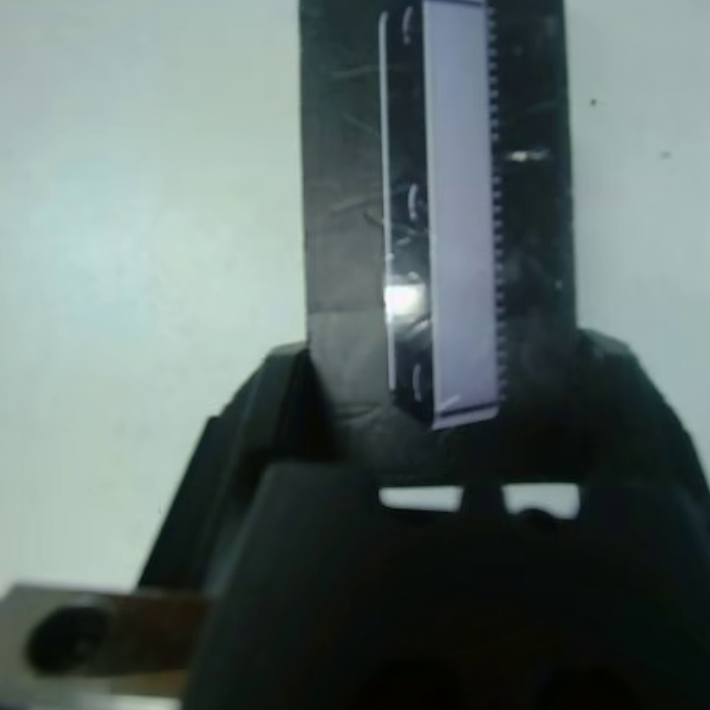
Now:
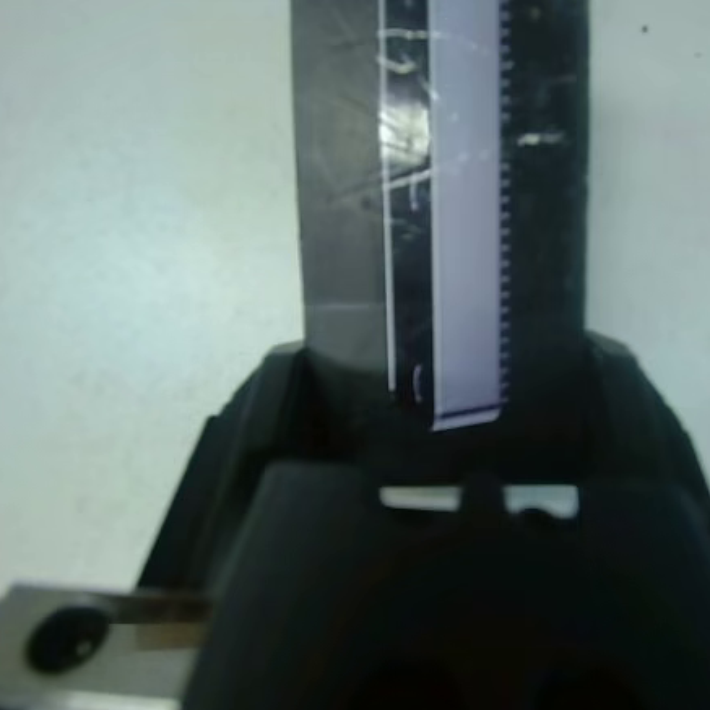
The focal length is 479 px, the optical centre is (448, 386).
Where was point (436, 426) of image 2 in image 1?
moved
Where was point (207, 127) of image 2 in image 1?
[211, 195]
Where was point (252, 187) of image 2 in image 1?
[255, 249]
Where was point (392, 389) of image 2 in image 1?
moved
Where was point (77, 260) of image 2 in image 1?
[104, 318]
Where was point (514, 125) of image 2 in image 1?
moved
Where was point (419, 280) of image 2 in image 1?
moved
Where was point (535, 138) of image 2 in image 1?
moved
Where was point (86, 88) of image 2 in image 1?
[99, 160]
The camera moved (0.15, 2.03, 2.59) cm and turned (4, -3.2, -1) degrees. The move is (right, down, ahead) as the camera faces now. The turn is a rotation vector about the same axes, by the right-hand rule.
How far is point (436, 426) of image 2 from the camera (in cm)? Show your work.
Match in image 1: it moved, so can't triangulate
Depth ≈ 9.7 cm
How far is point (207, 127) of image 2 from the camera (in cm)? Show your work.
Match in image 1: (211, 195)
Lens distortion: small
Corrected for the turn = (211, 195) rotated by (-4, 3.2, 1) degrees = (252, 233)
Shift in y = 233 - 127 = 106 px
Pixels from centre = 233 - 386 = -153 px
Depth = (focal length * move down - pixels from centre * move ahead) / shift = (479 * 2.03 - (-153) * 2.59) / 106 = (972.37 - (-396.27)) / 106 = 1368.64 / 106 = 12.9 cm
